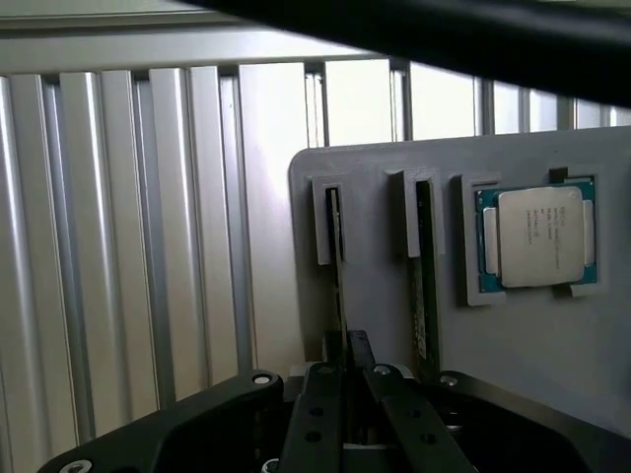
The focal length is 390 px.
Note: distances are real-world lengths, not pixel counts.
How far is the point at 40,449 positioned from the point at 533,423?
0.213 m

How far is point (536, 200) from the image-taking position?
0.535 feet

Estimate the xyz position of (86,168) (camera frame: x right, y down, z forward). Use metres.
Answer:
(-0.106, -0.033, 0.178)

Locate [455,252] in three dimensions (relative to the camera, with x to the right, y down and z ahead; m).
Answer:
(0.064, 0.005, 0.177)

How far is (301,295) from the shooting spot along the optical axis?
179 mm

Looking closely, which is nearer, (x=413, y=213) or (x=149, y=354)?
(x=413, y=213)

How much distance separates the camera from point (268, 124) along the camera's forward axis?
0.179 meters

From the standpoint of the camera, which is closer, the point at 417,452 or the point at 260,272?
the point at 417,452

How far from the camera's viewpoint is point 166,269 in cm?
18.2

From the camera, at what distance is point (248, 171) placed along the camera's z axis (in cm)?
18.0

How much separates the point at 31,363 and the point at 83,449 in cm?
14.0

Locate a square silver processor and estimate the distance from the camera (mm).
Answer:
(540, 236), 164 mm

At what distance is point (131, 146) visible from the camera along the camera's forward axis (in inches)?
7.03

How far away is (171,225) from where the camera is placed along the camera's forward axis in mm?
181

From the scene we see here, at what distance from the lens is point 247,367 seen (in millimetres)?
184

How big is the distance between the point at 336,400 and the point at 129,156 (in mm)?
147

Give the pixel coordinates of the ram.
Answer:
(335,259)

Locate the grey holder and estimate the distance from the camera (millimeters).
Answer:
(385, 168), 175 millimeters

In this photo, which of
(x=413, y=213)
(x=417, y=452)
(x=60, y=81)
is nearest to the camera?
(x=417, y=452)

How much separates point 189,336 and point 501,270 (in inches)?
5.66
